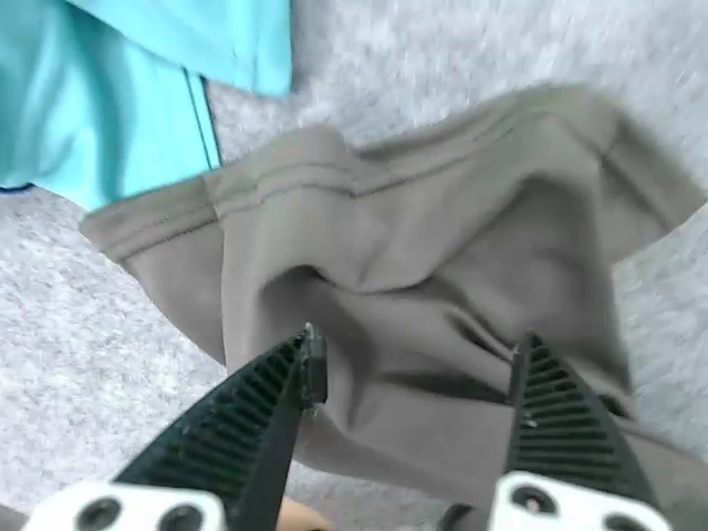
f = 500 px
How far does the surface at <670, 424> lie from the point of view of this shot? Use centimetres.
About 26cm
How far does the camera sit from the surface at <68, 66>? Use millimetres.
About 166mm
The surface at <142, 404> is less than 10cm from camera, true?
No
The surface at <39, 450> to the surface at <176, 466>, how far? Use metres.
About 0.21m
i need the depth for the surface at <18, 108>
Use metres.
About 0.16m
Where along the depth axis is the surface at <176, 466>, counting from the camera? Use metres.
About 0.09m
